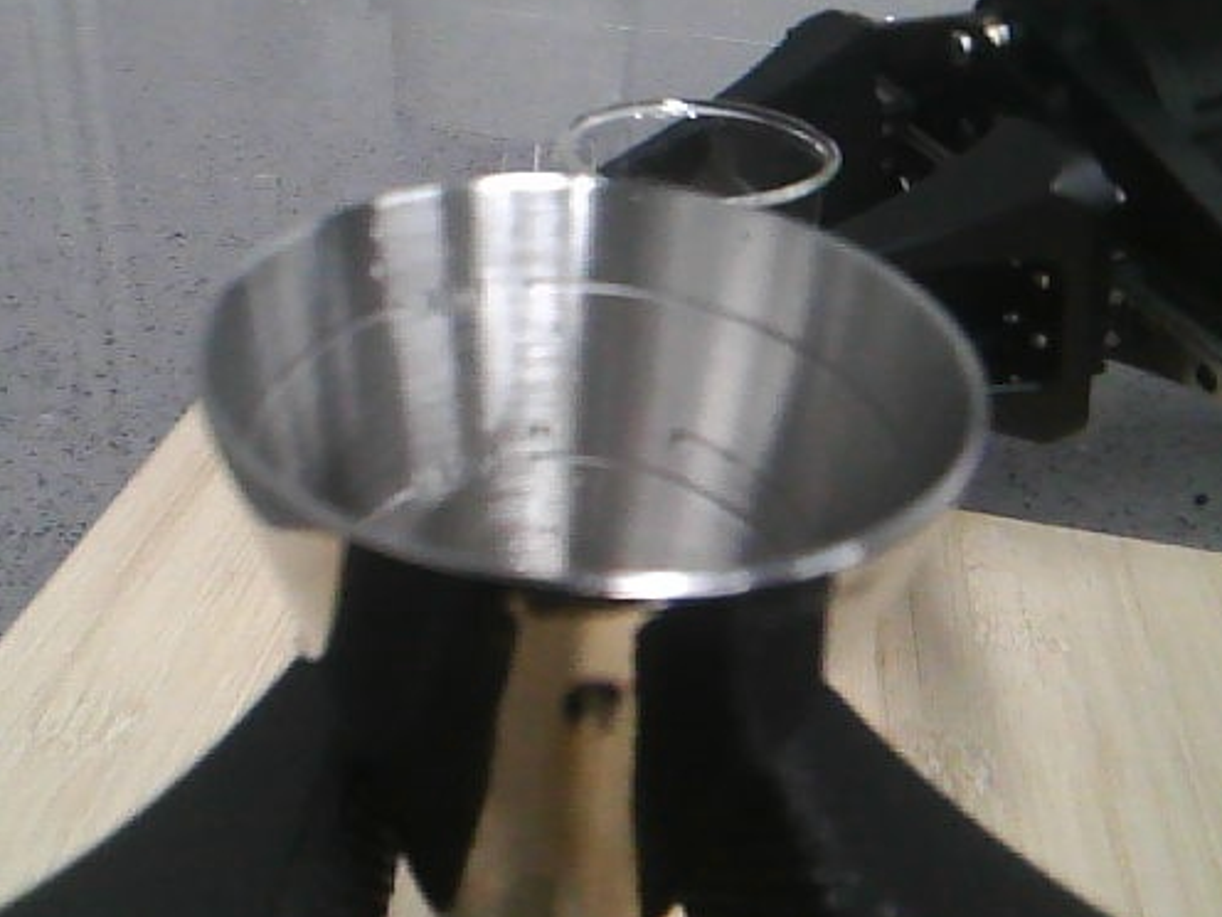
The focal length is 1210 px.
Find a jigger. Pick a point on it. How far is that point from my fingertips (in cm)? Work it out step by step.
Where the fingertips would meet: pixel (546, 651), depth ≈ 11.6 cm
Jigger: pixel (594, 422), depth ≈ 9.8 cm
Ahead = object depth - fingertip depth = 9.8 - 11.6 = -1.8 cm
Right of the fingertips ≈ 0.4 cm
Down from the fingertips ≈ -2.4 cm
Straight-line distance = sqrt(ahead^2 + right^2 + down^2) = sqrt((-1.8)^2 + 0.4^2 + (-2.4)^2) = 3.0 cm
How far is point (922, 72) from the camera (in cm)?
24.3
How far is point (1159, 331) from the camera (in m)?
0.190
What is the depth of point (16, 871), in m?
0.201
